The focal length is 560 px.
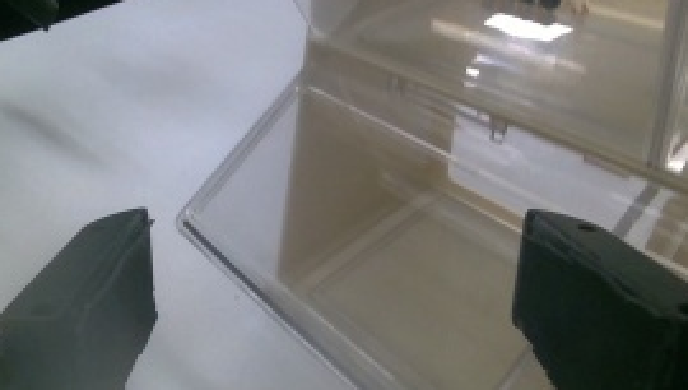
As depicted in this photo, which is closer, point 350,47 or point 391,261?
point 350,47

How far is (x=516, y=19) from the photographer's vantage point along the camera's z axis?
22.5 centimetres

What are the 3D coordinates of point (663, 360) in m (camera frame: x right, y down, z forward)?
(0.039, 0.020, 0.072)

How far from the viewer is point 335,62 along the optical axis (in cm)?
21.9

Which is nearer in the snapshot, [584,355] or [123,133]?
[584,355]

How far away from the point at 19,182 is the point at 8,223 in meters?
0.044

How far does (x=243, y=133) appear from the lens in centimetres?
40.5

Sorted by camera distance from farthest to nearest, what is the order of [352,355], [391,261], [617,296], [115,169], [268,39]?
[268,39]
[115,169]
[391,261]
[352,355]
[617,296]

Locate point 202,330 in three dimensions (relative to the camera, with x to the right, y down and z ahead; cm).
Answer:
(-7.0, 6.7, 26.6)

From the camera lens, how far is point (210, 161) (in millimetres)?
377

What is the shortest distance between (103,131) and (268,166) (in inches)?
9.43

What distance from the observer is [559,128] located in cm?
16.7

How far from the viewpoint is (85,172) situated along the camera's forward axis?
36.9 centimetres

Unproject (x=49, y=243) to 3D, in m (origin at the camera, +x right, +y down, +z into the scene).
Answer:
(-0.176, 0.029, 0.313)

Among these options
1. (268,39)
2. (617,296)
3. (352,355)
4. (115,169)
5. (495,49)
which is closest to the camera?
(617,296)

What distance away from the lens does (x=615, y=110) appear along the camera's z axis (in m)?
0.172

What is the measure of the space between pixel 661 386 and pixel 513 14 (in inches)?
7.26

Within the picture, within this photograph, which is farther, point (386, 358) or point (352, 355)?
point (386, 358)

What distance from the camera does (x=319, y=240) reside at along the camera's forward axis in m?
0.287

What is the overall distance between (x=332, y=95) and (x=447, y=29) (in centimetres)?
5.1

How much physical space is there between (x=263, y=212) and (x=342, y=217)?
64 mm

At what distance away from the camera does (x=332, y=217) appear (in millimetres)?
286

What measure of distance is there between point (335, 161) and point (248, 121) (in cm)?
17.0
